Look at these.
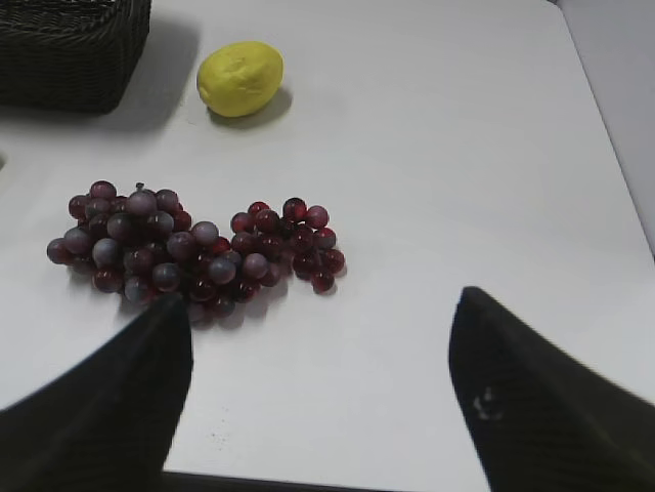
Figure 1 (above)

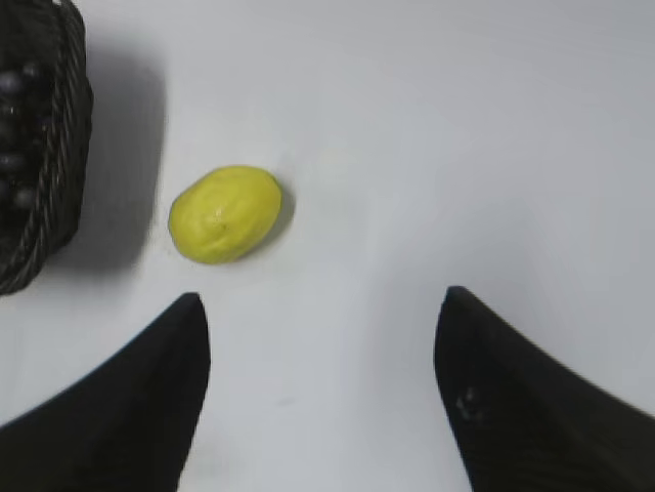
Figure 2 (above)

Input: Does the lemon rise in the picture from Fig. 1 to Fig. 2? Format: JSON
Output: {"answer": "no"}
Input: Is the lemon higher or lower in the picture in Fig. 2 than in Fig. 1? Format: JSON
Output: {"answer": "lower"}
